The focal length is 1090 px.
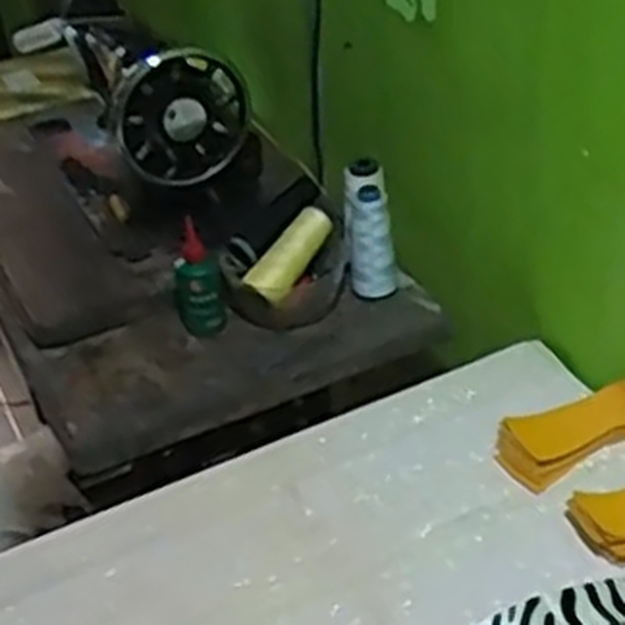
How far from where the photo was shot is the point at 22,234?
4.066 ft

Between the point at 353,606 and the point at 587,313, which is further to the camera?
the point at 587,313

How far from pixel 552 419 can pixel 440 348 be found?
0.203 meters

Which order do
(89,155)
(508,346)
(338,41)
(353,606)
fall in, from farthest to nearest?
(89,155) → (338,41) → (508,346) → (353,606)

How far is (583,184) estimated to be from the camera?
0.894 metres

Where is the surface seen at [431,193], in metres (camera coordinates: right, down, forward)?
(0.124, -0.123, 1.144)

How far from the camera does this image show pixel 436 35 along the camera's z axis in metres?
1.053

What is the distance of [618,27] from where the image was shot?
32.12 inches

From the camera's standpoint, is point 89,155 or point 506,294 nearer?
point 506,294

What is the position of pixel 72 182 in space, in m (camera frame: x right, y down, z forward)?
(-0.274, -0.148, 1.270)

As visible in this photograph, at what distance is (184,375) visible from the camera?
1.034m

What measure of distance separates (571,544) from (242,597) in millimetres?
247

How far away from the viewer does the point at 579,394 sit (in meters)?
0.935

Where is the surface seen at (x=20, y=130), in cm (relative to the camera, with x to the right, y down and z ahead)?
(-37.9, -23.6, 145.1)

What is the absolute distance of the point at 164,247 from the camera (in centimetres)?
115.8

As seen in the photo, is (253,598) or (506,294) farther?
(506,294)

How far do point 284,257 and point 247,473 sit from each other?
25.1cm

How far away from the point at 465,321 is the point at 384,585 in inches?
14.47

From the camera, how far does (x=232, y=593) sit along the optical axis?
2.612ft

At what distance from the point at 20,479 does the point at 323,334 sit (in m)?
0.930

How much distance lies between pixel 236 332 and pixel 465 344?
227 mm

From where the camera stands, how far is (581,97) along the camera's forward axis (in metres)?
0.873

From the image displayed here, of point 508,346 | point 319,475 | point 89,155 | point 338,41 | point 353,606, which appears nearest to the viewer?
point 353,606
